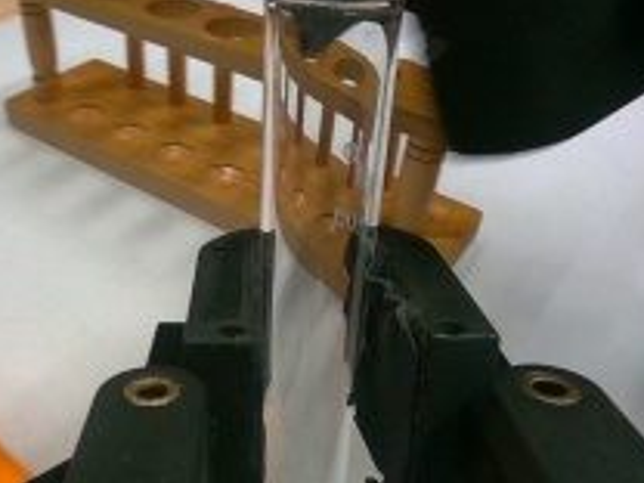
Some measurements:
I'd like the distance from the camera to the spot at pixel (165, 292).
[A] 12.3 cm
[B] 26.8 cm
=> [B]
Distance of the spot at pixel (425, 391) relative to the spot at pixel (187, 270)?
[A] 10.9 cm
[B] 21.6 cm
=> [B]
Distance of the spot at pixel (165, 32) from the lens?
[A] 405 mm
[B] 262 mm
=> [B]
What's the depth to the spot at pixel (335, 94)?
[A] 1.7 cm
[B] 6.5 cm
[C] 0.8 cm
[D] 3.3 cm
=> [B]
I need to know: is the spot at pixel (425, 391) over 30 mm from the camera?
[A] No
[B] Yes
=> [B]
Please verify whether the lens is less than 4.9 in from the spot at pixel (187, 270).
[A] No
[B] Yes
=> [A]
